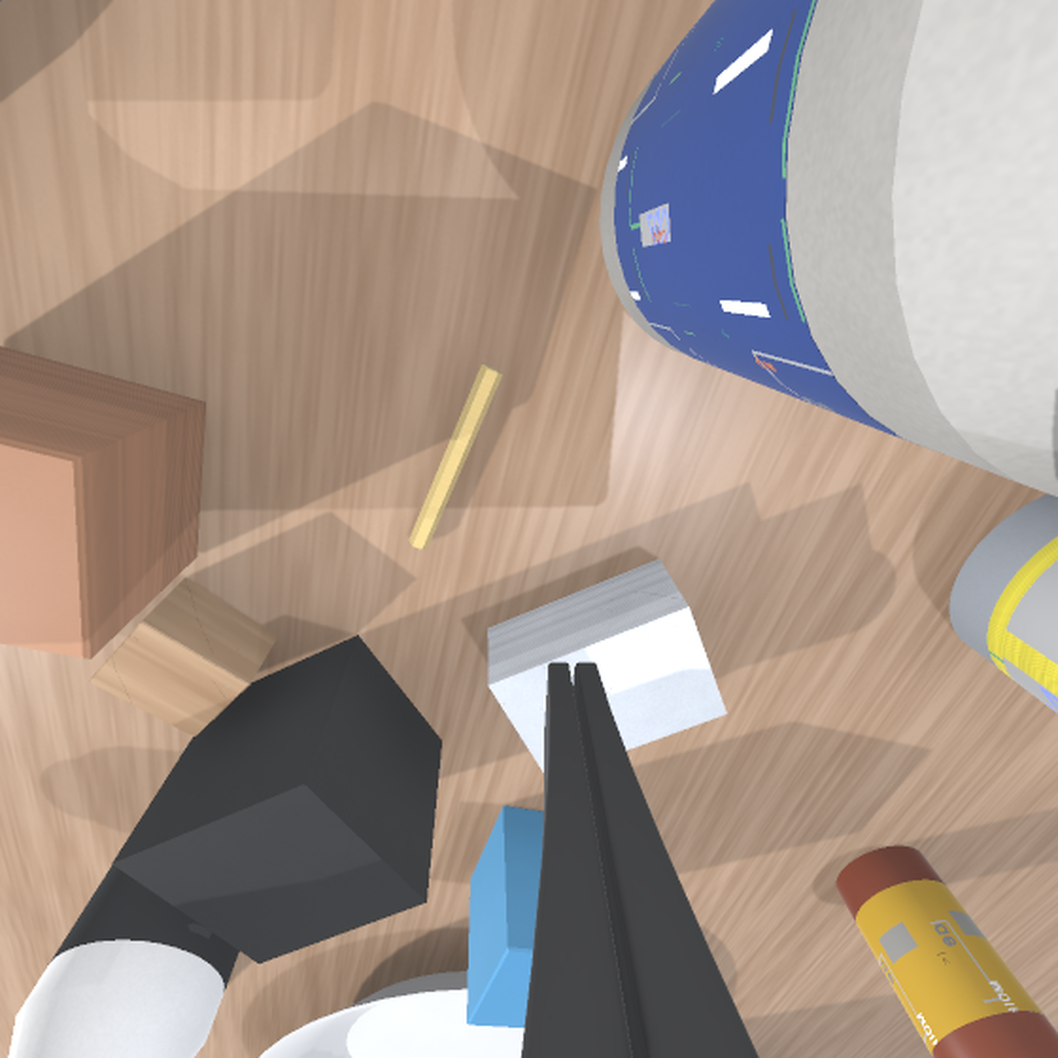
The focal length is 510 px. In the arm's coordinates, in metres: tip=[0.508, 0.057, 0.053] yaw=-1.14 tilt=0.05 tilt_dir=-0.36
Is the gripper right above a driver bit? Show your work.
Driver bit: at (456, 454)
Where the gripper would land: (530, 504)
Error right in the picture ≈ -0.020 m
Error up in the picture ≈ 0.016 m
Picture right, in the arm's axes = (cos(yaw), sin(yaw)) = (cos(-1.14), sin(-1.14)) = (0.418, -0.909)
Picture up, in the arm's axes = (-sin(yaw), cos(yaw)) = (0.909, 0.418)
Move = error right × picture right + error up × picture up = -0.020 × (0.418, -0.909) + 0.016 × (0.909, 0.418) = (0.006, 0.025) m
Goal = tip + move = (0.508, 0.057) + (0.006, 0.025) = (0.514, 0.082) m
Distance to move = √(0.006² + 0.025²) = 0.026 m
Lined up (within 0.02 m)? 0.026 ≥ 0.02, so no
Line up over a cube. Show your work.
Cube: at (91, 501)
Where the gripper would land: (530, 504)
Error right in the picture ≈ -0.085 m
Error up in the picture ≈ 0.018 m
Picture right, in the arm's axes = (cos(yaw), sin(yaw)) = (cos(-1.14), sin(-1.14)) = (0.418, -0.909)
Picture up, in the arm's axes = (-sin(yaw), cos(yaw)) = (0.909, 0.418)
Move = error right × picture right + error up × picture up = -0.085 × (0.418, -0.909) + 0.018 × (0.909, 0.418) = (-0.019, 0.085) m
Goal = tip + move = (0.508, 0.057) + (-0.019, 0.085) = (0.489, 0.142) m
Distance to move = √((-0.019)² + 0.085²) = 0.087 m
Lined up to begin with (within 0.02 m)? 0.087 ≥ 0.02, so no
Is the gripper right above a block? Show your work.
Block: at (626, 650)
Where the gripper would land: (530, 504)
Error right in the picture ≈ 0.026 m
Error up in the picture ≈ -0.033 m
Picture right, in the arm's axes = (cos(yaw), sin(yaw)) = (cos(-1.14), sin(-1.14)) = (0.418, -0.909)
Picture up, in the arm's axes = (-sin(yaw), cos(yaw)) = (0.909, 0.418)
Move = error right × picture right + error up × picture up = 0.026 × (0.418, -0.909) + (-0.033) × (0.909, 0.418) = (-0.019, -0.037) m
Goal = tip + move = (0.508, 0.057) + (-0.019, -0.037) = (0.489, 0.020) m
Distance to move = √((-0.019)² + (-0.037)²) = 0.042 m
Lined up (within 0.02 m)? 0.042 ≥ 0.02, so no
